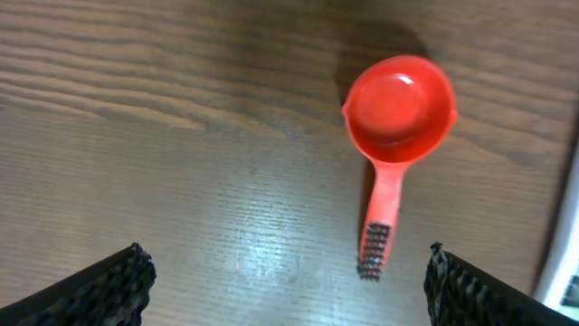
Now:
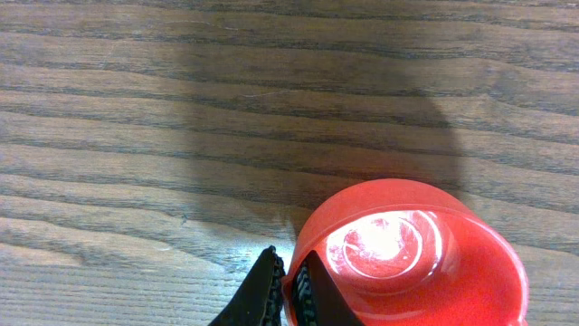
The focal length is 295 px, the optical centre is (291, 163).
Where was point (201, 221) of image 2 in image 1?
[278, 107]
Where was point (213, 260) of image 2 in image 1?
[281, 131]
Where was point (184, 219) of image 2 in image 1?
[268, 105]
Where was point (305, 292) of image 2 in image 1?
on the gripper
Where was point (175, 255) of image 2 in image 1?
[260, 126]
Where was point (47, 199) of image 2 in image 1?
[194, 88]
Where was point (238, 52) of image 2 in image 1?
[311, 20]
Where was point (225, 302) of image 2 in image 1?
[284, 157]
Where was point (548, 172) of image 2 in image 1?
[457, 94]
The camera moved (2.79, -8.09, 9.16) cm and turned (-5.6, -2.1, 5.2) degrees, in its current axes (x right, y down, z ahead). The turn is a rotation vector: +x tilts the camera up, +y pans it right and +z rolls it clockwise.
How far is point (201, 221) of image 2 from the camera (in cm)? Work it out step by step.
Same point in image 1: (278, 107)
Lens distortion: small
Without the rotation = (278, 107) rotated by (5.6, 2.1, -5.2) degrees = (282, 78)
Disparity in y = 78 - 221 = -143 px
Pixels from centre = 78 - 163 = -85 px
Depth = (focal length * move down - pixels from centre * move ahead) / disparity = (295 * (-8.09) - (-85) * 9.16) / (-143) = (-2386.55 - (-778.6)) / (-143) = -1607.95 / (-143) = 11.2 cm
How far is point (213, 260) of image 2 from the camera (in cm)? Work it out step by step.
Same point in image 1: (281, 131)
Lens distortion: small
Without the rotation = (281, 131) rotated by (5.6, 2.1, -5.2) degrees = (288, 102)
Disparity in y = 102 - 260 = -158 px
Pixels from centre = 102 - 163 = -61 px
Depth = (focal length * move down - pixels from centre * move ahead) / disparity = (295 * (-8.09) - (-61) * 9.16) / (-158) = (-2386.55 - (-558.76)) / (-158) = -1827.79 / (-158) = 11.6 cm
